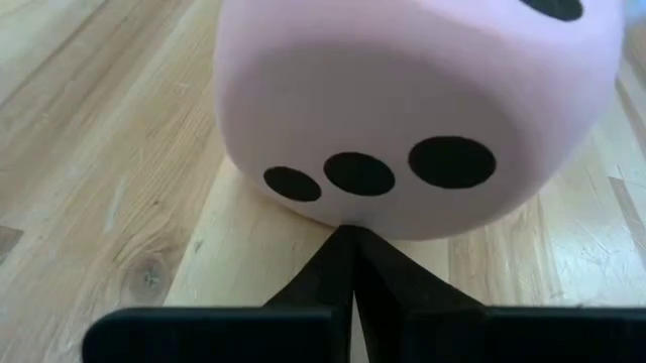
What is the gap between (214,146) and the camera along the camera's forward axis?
0.113m

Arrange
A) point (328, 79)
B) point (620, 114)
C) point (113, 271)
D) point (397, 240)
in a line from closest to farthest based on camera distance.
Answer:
point (328, 79), point (113, 271), point (397, 240), point (620, 114)

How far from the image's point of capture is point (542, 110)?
0.061 m

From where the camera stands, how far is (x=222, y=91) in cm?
7.5

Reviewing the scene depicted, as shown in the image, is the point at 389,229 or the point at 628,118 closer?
the point at 389,229

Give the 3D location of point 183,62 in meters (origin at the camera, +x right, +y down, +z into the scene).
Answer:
(-0.056, -0.049, 0.129)

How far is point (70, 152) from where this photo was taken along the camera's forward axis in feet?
0.330

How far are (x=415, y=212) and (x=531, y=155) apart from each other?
0.032m

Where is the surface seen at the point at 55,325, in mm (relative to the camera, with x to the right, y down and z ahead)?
(-66, 34, 79)

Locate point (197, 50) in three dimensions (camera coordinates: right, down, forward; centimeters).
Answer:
(-5.2, -5.5, 13.3)

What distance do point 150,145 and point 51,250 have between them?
0.040 metres

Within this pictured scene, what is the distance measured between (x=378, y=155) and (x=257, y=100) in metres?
0.030

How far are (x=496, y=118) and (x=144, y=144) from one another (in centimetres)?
10.3

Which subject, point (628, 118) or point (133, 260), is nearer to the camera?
point (133, 260)

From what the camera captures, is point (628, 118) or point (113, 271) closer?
point (113, 271)

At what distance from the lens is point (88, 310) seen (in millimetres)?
82

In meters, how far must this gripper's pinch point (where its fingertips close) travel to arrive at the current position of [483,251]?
0.048

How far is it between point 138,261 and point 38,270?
2.3 cm

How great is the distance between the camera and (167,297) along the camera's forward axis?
88mm

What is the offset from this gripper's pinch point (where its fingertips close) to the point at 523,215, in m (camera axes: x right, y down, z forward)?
(0.070, -0.007, 0.021)

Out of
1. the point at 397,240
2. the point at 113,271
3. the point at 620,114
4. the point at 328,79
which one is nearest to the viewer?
the point at 328,79

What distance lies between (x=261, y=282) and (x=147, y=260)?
3.2 cm

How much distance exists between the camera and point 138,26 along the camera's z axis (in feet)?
0.435

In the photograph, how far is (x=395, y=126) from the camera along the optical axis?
0.069m

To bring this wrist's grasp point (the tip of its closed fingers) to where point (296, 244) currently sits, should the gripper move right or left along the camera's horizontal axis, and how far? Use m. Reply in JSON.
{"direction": "left", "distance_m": 0.019}

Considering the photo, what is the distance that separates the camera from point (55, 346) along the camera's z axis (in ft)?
0.253

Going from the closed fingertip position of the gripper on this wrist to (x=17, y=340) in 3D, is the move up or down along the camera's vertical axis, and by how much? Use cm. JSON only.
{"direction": "down", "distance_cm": 1.8}
